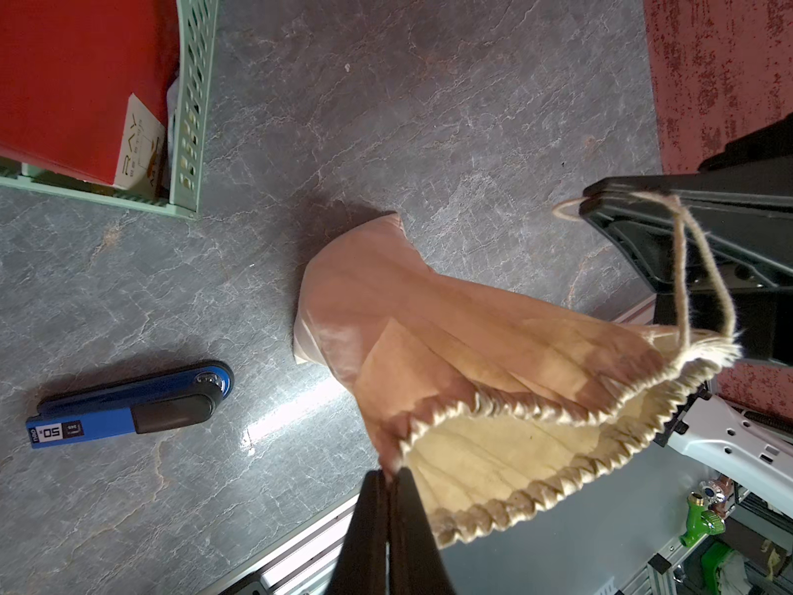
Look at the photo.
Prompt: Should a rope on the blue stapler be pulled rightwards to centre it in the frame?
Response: yes

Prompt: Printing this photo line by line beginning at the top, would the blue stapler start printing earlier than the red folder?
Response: no

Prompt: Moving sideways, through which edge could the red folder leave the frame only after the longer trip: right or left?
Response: right

